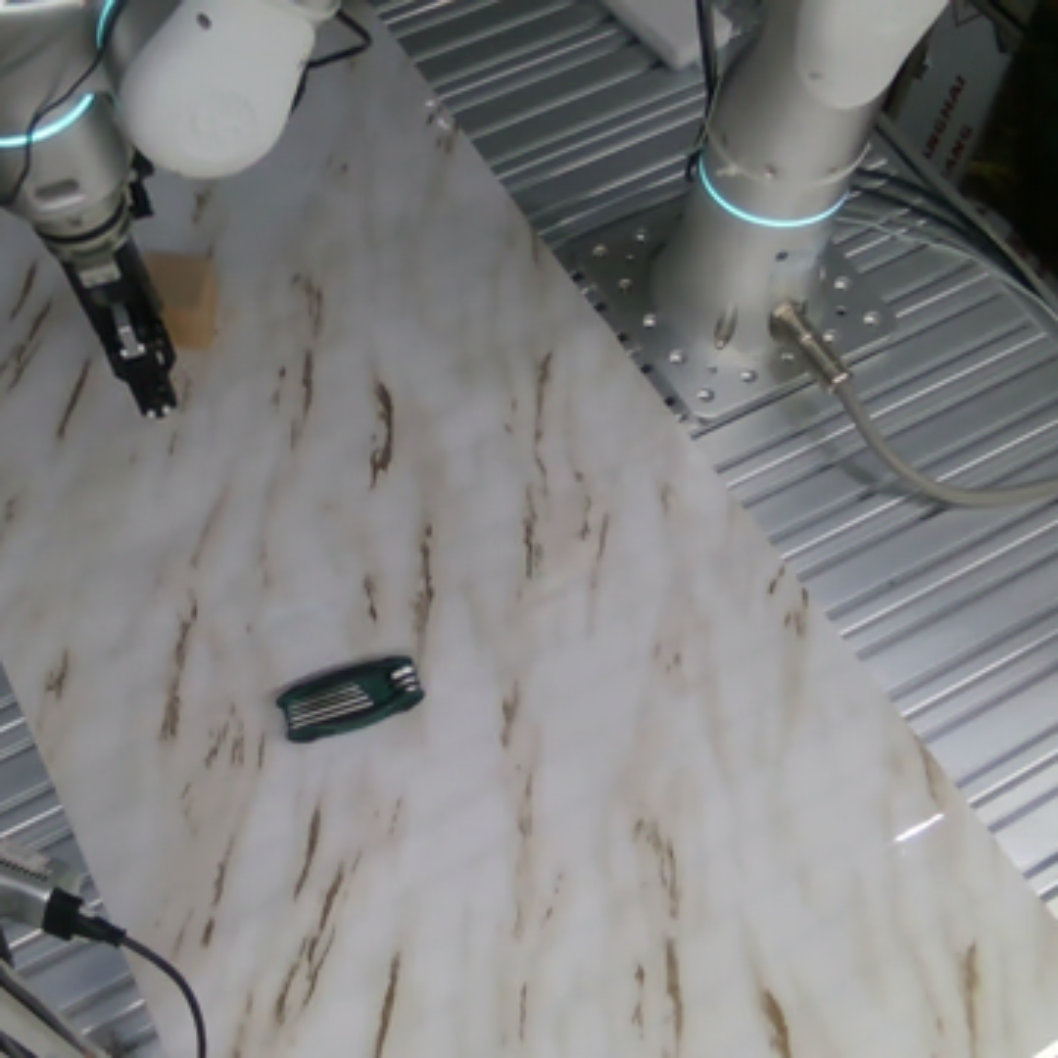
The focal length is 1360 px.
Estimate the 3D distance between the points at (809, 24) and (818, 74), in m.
0.050
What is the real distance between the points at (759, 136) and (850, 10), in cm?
14.2
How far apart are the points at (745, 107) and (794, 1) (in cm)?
11.6
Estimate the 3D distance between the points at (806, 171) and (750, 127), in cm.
5.7
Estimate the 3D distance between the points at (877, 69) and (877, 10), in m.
0.064
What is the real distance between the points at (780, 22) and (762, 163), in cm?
12.4
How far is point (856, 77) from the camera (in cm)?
95.7
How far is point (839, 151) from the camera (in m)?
1.027
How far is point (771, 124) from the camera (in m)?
1.008
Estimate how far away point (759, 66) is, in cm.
98.5
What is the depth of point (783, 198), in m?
1.063
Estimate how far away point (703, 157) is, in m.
1.100
